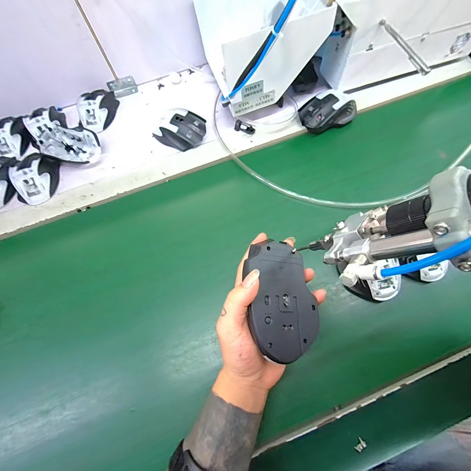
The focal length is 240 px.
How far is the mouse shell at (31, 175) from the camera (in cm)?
43.0
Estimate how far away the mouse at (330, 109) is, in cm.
44.2
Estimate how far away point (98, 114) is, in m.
0.484
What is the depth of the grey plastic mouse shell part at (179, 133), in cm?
45.2
